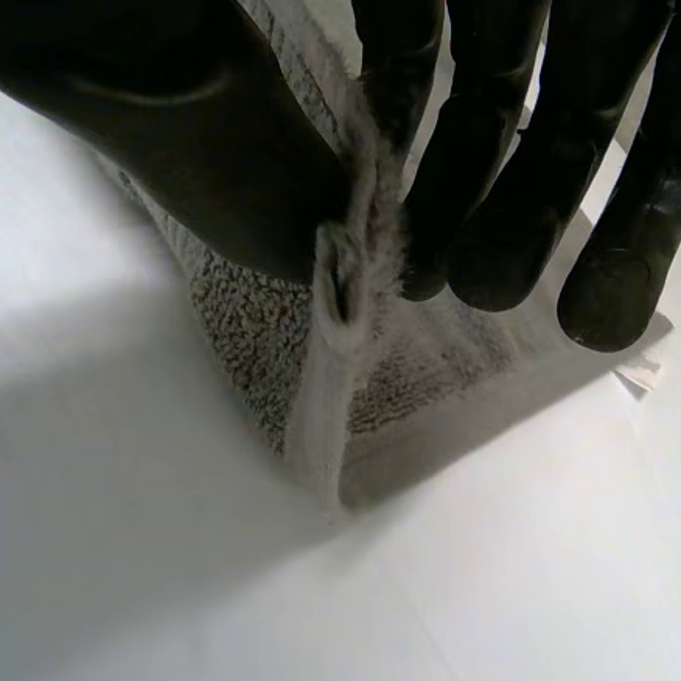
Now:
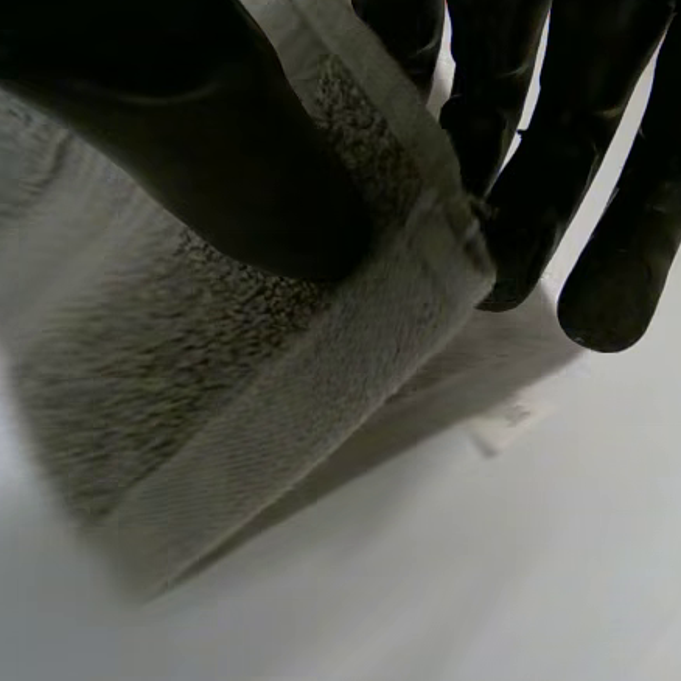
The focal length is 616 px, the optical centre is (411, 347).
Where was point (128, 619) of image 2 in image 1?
out of view
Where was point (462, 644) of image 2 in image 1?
out of view
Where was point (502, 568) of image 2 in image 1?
out of view
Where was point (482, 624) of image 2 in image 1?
out of view
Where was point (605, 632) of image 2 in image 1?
out of view
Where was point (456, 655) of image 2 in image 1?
out of view
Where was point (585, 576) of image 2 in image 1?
out of view
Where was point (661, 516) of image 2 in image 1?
out of view
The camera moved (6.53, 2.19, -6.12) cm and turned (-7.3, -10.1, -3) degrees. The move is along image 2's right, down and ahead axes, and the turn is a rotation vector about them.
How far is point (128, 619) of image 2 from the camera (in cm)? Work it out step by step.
Same point in image 1: out of view, so can't triangulate
Depth by eye ≈ 18.6 cm
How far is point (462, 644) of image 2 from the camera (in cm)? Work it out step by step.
Same point in image 1: out of view, so can't triangulate
Depth by eye ≈ 23.7 cm
